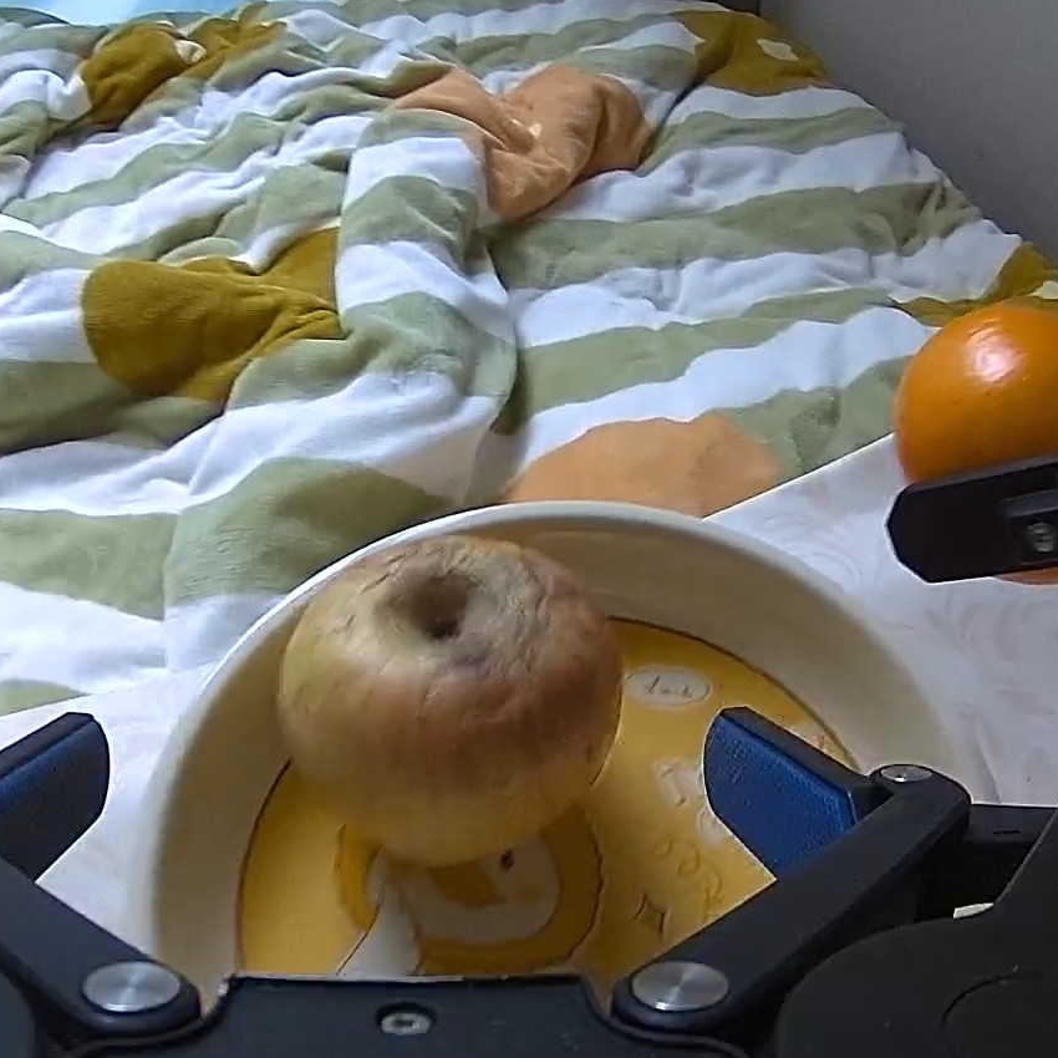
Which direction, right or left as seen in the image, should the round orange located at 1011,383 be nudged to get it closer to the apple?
left
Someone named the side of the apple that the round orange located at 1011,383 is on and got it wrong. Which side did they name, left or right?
left
